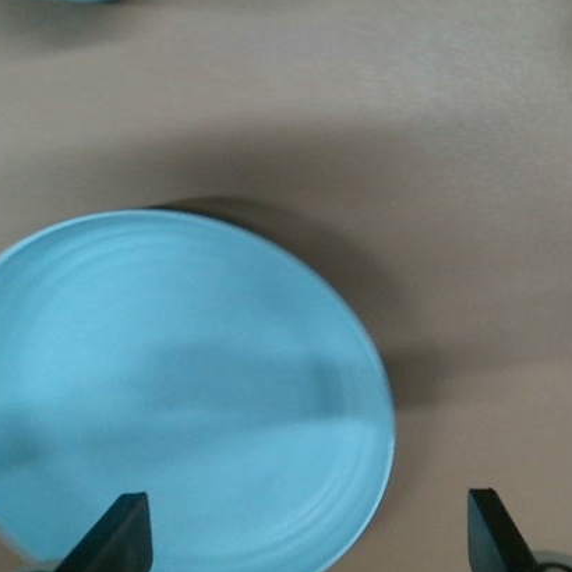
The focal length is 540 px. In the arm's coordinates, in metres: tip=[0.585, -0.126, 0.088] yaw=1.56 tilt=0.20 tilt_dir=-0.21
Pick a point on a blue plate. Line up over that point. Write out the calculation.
Blue plate: pixel (163, 410)
Where the gripper would land: (328, 371)
Gap right in the picture ≈ -0.080 m
Gap up in the picture ≈ -0.022 m
Picture right, in the arm's axes = (cos(yaw), sin(yaw)) = (cos(1.56), sin(1.56)) = (0.011, 1.000)
Picture up, in the arm's axes = (-sin(yaw), cos(yaw)) = (-1.000, 0.011)
Move = gap right × picture right + gap up × picture up = -0.080 × (0.011, 1.000) + (-0.022) × (-1.000, 0.011) = (0.021, -0.080) m
Goal = tip + move = (0.585, -0.126) + (0.021, -0.080) = (0.606, -0.206) m
Length of the move = √(0.021² + (-0.080)²) = 0.083 m
Lined up before moving (within 0.02 m)? 0.083 ≥ 0.02, so no
